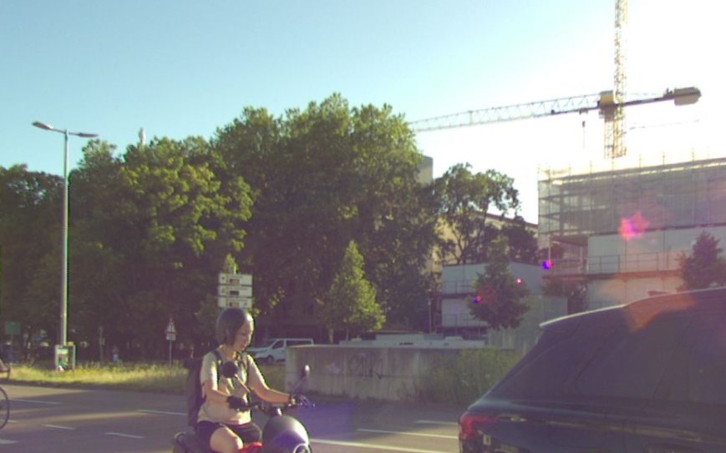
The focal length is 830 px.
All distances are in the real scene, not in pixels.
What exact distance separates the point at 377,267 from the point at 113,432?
212ft

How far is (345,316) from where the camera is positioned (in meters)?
40.9

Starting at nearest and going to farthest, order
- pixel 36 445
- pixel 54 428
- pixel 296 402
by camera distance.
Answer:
pixel 296 402, pixel 36 445, pixel 54 428

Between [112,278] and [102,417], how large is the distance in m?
46.0

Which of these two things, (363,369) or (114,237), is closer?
(363,369)

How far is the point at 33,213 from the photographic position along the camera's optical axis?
77.5 meters

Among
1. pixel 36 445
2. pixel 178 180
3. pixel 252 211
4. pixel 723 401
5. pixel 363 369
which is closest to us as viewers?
pixel 723 401

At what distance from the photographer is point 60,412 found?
17.2 meters

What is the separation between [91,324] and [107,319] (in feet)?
4.69

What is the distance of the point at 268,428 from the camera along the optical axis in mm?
5357

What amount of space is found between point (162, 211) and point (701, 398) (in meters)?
63.8

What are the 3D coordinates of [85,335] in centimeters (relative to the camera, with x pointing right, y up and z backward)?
(-2303, -892, -6938)

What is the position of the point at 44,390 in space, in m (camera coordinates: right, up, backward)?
(-9.51, -4.79, -24.79)

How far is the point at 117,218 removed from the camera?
61740 millimetres

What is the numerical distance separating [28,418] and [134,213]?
4660cm

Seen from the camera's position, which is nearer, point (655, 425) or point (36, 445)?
point (655, 425)

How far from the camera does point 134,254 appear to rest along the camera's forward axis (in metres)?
64.5

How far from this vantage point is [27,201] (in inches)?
3099

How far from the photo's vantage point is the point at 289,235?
247 feet

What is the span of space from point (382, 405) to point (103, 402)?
24.4 feet

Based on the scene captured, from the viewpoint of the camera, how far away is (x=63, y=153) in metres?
29.7

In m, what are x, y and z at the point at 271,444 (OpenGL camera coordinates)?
(-0.65, -1.49, -5.75)
